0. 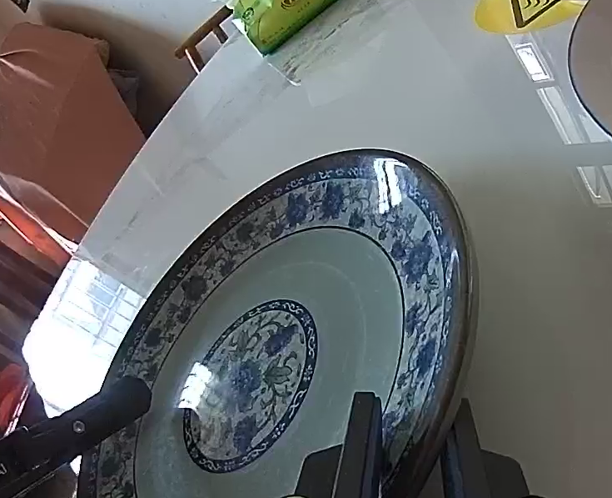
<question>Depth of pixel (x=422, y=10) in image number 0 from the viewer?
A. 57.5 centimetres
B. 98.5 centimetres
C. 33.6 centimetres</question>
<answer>C. 33.6 centimetres</answer>
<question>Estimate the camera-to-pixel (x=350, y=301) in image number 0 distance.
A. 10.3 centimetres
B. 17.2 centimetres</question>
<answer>B. 17.2 centimetres</answer>
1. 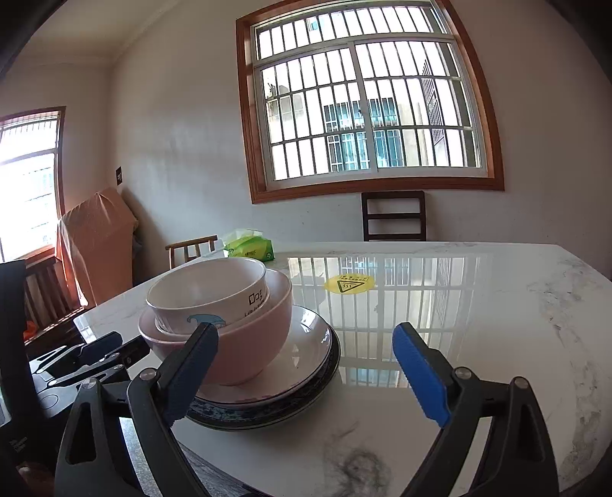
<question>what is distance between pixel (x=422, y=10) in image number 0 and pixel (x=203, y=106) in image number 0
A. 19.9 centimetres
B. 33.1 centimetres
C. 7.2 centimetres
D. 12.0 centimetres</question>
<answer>B. 33.1 centimetres</answer>
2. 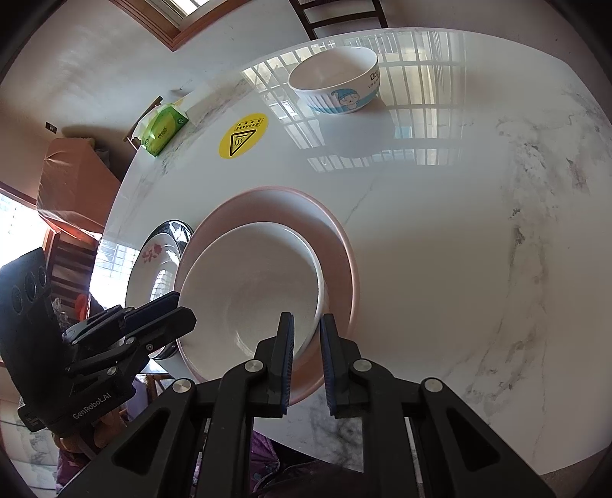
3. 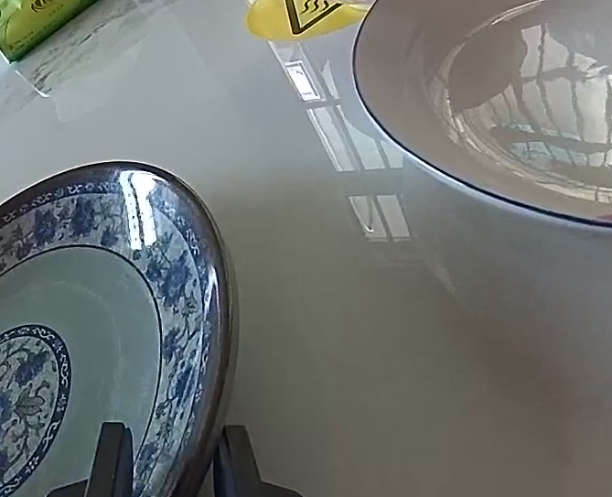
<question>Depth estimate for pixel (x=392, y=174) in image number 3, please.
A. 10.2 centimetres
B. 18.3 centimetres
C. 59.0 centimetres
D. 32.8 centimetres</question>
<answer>B. 18.3 centimetres</answer>
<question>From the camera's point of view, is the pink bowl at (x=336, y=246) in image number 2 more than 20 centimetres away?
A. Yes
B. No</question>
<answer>B. No</answer>
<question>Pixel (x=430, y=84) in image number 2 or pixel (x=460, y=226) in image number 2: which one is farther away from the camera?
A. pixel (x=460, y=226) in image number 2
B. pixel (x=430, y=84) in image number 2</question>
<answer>B. pixel (x=430, y=84) in image number 2</answer>
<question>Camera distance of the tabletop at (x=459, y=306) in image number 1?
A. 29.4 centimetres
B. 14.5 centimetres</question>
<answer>A. 29.4 centimetres</answer>
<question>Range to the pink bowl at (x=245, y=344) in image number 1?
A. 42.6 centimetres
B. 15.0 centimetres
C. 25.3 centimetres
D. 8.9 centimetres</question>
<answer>B. 15.0 centimetres</answer>
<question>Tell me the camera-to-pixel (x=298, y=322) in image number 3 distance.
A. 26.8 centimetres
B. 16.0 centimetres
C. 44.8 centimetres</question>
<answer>B. 16.0 centimetres</answer>
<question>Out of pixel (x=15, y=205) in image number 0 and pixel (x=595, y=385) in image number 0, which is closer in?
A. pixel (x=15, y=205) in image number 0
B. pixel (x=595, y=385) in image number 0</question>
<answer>B. pixel (x=595, y=385) in image number 0</answer>
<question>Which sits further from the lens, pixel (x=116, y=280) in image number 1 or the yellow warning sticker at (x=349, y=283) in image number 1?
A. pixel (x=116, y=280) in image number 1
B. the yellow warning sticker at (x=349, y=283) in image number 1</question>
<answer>A. pixel (x=116, y=280) in image number 1</answer>
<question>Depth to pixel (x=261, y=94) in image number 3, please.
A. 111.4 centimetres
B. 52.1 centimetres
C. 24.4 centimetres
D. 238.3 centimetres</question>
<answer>C. 24.4 centimetres</answer>
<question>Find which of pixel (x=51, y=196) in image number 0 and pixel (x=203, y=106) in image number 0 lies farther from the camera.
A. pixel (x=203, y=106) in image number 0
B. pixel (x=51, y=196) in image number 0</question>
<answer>B. pixel (x=51, y=196) in image number 0</answer>
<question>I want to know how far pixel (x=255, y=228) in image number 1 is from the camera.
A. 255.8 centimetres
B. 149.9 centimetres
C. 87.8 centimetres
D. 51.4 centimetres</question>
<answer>B. 149.9 centimetres</answer>
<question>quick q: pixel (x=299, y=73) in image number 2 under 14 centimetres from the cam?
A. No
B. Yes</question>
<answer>A. No</answer>
